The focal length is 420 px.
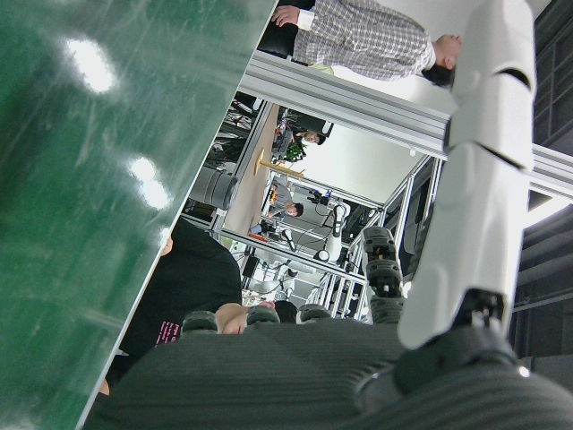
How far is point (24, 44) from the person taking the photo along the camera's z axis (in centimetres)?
10.2

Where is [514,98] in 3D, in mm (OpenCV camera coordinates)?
(44, -23, 80)

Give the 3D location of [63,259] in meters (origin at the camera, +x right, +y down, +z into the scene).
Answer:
(-0.083, 0.015, 0.154)

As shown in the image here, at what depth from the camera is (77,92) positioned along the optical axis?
0.130 metres

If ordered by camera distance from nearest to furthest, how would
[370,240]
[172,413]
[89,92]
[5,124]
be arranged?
1. [172,413]
2. [5,124]
3. [89,92]
4. [370,240]

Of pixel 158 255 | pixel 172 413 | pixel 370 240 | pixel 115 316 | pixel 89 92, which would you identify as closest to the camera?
pixel 172 413

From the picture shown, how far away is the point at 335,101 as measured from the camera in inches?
23.25

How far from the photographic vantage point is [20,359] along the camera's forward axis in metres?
0.147

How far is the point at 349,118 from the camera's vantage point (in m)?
0.595

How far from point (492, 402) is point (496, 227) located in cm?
2.9

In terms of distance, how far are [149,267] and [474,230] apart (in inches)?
9.04

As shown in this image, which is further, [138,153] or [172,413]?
[138,153]

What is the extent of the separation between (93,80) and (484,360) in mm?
136

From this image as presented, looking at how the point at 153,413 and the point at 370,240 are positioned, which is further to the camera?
the point at 370,240

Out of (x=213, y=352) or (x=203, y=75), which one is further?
(x=203, y=75)

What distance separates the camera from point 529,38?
3.42 inches

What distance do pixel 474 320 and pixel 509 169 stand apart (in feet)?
0.092

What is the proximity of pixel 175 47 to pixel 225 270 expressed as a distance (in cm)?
125.0

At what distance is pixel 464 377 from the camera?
0.219ft

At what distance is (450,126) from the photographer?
86mm

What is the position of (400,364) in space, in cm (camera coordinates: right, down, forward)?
(2.2, 2.8, 8.0)

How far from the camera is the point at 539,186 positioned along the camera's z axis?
1.956 ft

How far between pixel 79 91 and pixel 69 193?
36 mm
